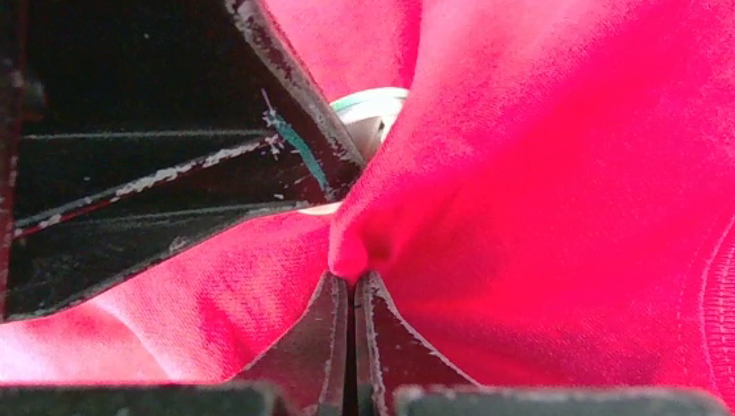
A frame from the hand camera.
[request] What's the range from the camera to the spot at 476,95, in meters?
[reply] 0.13 meters from the camera.
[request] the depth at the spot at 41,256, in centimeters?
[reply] About 9 centimeters from the camera.
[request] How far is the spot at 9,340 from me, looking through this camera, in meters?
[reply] The spot at 9,340 sits about 0.17 meters away.
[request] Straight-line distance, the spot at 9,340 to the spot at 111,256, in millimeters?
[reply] Close to 105 millimeters.
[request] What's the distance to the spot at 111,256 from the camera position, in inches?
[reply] The spot at 111,256 sits about 4 inches away.
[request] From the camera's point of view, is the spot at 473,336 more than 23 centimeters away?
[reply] nope
